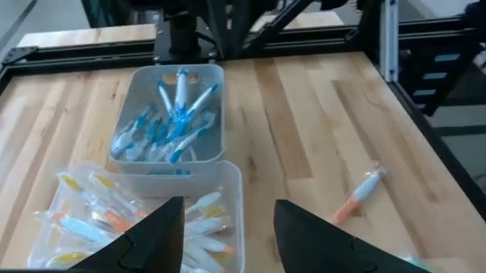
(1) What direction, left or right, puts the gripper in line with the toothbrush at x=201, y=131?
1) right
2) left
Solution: 2) left
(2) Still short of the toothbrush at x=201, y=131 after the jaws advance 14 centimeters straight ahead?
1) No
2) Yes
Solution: 2) Yes
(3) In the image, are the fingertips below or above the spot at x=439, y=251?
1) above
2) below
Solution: 1) above
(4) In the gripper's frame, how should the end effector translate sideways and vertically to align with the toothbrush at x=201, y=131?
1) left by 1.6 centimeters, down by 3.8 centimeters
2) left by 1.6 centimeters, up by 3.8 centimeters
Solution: 1) left by 1.6 centimeters, down by 3.8 centimeters
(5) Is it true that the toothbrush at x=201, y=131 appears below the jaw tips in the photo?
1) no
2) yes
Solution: 1) no
